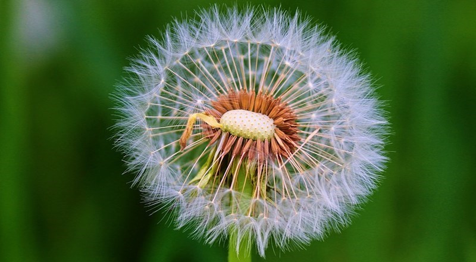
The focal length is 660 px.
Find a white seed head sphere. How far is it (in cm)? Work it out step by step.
Position in the image: (251, 128)
Opposite edges: (122, 85), (379, 171)
Span in pixels = sqrt((379 - 122)**2 + (171 - 85)**2) = 271 px
Real span ~ 4.5 cm
Distance = focal length * real span / span in pixels = 660 * 4.5 / 271 = 11.0 cm
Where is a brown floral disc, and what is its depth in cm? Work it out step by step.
Position in the image: (249, 144)
Opposite edges: (205, 111), (299, 137)
Span in pixels = sqrt((299 - 205)**2 + (137 - 111)**2) = 98 px
Real span ~ 1.6 cm
Distance = focal length * real span / span in pixels = 660 * 1.6 / 98 = 10.8 cm
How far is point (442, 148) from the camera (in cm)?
13.5
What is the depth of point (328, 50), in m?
0.112
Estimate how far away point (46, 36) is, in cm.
12.8
